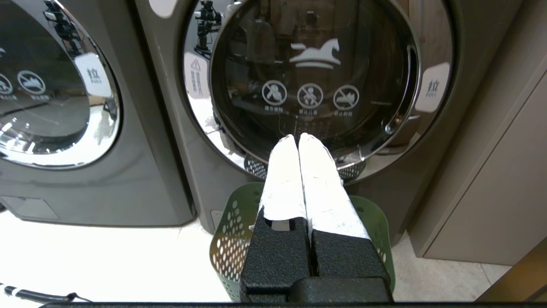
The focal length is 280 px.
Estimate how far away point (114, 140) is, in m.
0.726
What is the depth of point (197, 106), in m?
0.617
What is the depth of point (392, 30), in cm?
48.9
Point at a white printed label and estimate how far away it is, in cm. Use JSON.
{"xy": [194, 62], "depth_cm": 55.3}
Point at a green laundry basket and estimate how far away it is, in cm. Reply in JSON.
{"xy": [230, 241], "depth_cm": 71.9}
